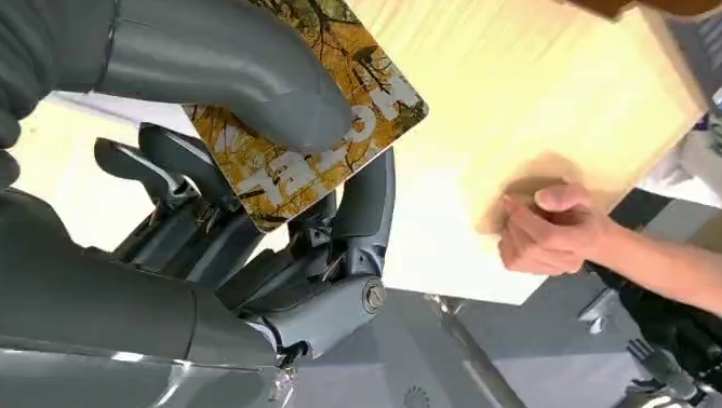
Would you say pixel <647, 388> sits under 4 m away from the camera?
Yes.
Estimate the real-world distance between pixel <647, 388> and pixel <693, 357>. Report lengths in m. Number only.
0.20
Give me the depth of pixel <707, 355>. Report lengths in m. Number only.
1.66
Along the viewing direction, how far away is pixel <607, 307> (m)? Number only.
3.33
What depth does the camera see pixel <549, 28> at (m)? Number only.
0.32
